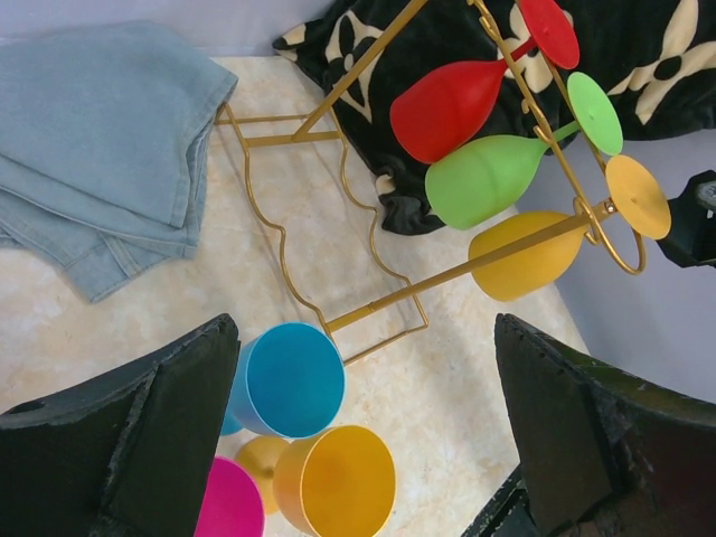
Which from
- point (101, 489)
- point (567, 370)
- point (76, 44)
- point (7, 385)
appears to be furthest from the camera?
point (76, 44)

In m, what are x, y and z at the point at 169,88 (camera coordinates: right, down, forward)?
(-0.214, -0.198, 0.477)

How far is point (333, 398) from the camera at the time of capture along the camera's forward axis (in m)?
0.343

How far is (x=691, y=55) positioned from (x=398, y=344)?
524mm

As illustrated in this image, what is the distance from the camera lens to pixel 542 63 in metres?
0.551

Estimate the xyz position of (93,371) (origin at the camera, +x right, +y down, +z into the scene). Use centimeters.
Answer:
(-24.4, 9.3, 39.1)

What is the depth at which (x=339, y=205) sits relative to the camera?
614 millimetres

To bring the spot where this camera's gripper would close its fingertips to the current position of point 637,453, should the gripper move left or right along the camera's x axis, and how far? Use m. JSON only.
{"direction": "right", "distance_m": 0.043}

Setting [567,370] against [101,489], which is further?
[567,370]

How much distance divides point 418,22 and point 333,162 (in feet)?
0.702

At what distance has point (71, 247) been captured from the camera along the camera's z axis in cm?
39.2

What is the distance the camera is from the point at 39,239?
0.382 meters

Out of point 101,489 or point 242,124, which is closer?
point 101,489

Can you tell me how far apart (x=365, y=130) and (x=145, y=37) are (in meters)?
0.299

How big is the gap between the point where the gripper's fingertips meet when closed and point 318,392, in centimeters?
22.8

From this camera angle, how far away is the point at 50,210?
379mm

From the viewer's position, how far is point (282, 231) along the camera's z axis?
1.769 feet

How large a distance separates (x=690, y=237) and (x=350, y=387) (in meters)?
0.385

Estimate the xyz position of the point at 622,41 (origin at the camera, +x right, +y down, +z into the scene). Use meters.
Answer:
(0.317, -0.278, 0.529)

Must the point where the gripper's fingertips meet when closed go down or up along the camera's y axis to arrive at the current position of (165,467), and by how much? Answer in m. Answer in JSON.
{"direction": "down", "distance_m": 0.025}

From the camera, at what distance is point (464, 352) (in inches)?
26.15

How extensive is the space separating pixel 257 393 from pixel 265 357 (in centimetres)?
4.3

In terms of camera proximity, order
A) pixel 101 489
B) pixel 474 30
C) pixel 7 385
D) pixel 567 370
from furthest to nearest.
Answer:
pixel 474 30
pixel 7 385
pixel 567 370
pixel 101 489

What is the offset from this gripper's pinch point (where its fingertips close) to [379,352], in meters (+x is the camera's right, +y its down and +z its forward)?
(0.020, 0.091, 0.426)

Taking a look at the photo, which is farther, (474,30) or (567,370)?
(474,30)

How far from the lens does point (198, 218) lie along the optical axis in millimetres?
472

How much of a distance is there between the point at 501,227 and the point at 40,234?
16.75 inches
